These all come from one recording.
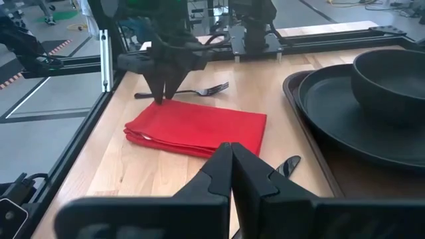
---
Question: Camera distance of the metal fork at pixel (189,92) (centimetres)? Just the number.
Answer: 46.5

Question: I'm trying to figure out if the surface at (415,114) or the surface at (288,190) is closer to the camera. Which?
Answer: surface at (288,190)

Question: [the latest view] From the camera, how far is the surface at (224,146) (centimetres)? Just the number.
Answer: 9.8

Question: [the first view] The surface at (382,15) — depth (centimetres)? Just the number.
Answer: 295.0

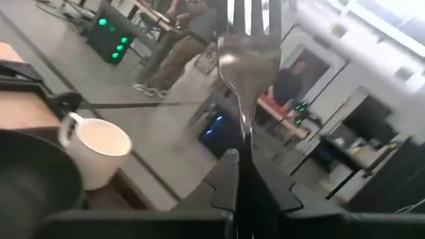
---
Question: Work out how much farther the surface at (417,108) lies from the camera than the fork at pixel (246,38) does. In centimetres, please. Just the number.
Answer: 315.2

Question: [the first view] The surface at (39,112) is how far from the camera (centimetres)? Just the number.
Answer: 207.3

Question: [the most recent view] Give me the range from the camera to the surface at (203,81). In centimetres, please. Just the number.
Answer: 365.0

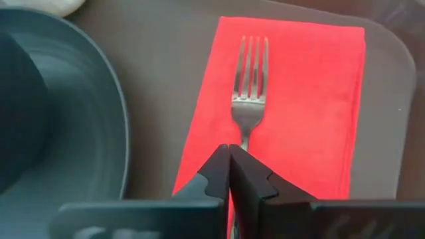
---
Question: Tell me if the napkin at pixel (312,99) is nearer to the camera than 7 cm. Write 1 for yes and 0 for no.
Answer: 0

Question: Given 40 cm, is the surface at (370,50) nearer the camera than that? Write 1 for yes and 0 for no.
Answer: 1

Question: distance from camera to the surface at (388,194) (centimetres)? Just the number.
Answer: 13.8

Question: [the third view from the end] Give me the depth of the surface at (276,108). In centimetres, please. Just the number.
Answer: 40.0

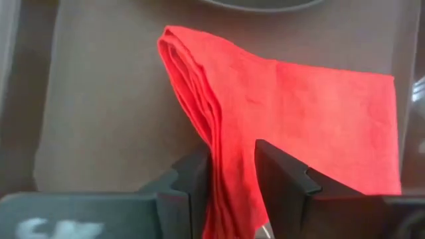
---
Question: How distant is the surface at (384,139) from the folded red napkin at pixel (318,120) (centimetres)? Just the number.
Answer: 6.3

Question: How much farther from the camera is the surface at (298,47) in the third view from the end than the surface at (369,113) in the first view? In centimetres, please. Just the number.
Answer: 340.1

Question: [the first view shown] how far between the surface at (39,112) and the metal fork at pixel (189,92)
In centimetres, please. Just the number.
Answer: 228.3

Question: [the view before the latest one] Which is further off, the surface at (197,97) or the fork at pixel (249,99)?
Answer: surface at (197,97)

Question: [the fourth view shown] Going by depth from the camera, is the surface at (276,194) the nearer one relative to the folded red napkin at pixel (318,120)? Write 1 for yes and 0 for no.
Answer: 1

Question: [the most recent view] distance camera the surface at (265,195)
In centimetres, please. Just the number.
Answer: 9.1

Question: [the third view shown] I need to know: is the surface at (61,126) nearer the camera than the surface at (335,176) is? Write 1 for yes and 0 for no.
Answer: 0

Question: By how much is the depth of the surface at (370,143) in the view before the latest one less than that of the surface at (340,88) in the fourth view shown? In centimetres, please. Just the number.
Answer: 2.6

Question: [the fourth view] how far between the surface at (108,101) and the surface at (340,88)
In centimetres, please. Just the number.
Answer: 18.1

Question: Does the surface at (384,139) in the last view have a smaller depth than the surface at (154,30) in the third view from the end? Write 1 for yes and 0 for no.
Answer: 1

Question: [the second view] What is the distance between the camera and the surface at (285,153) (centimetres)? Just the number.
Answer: 346.1

